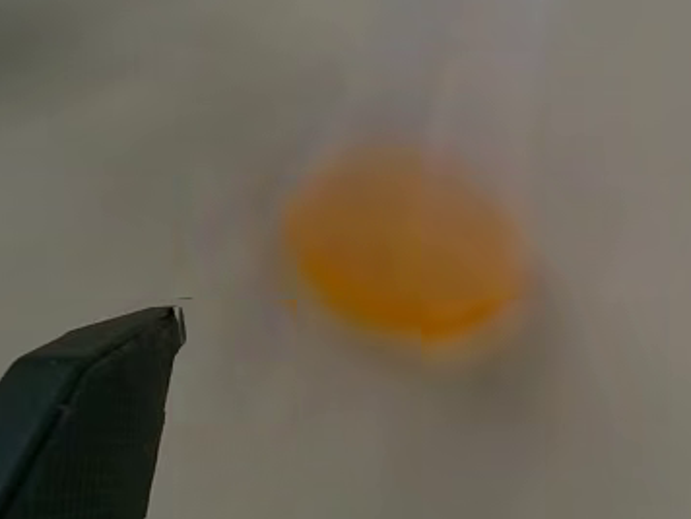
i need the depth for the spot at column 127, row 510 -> 0.084 m
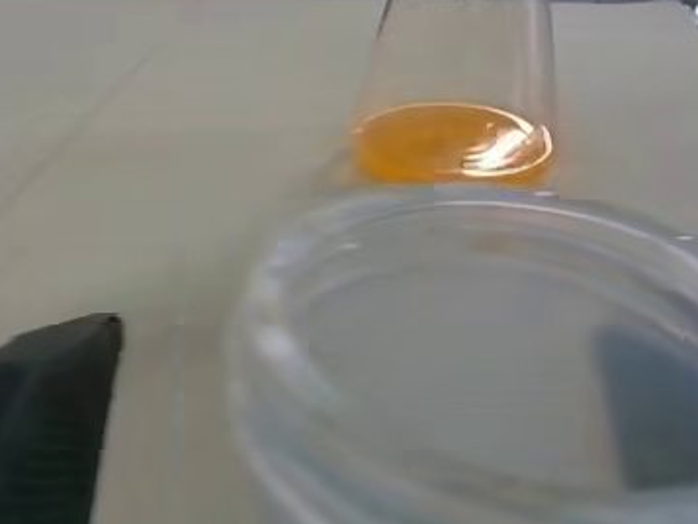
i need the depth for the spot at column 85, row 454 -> 0.081 m
